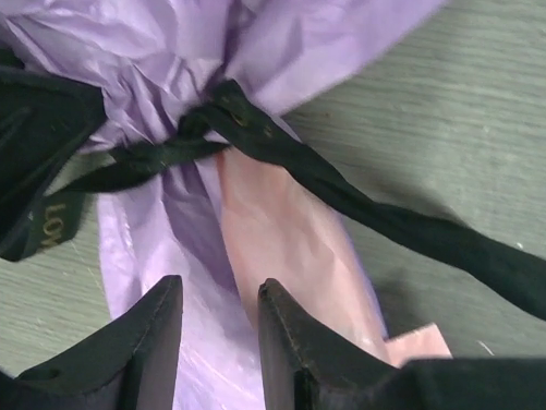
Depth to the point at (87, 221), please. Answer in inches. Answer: It's 8.8 in away.
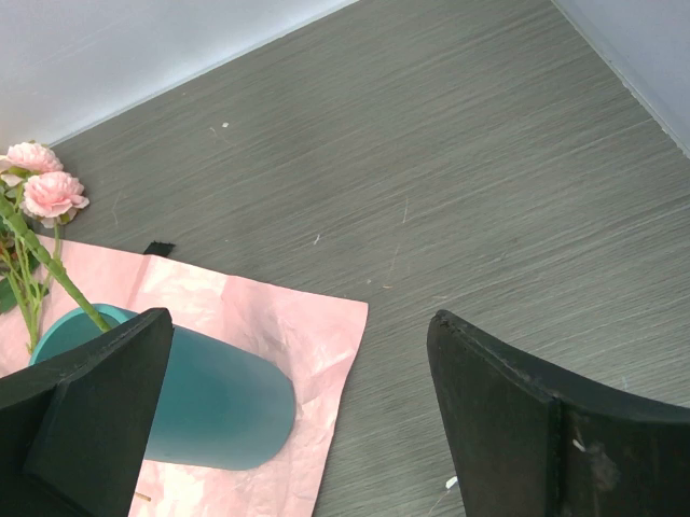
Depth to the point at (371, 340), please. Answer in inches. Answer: It's 16.5 in away.
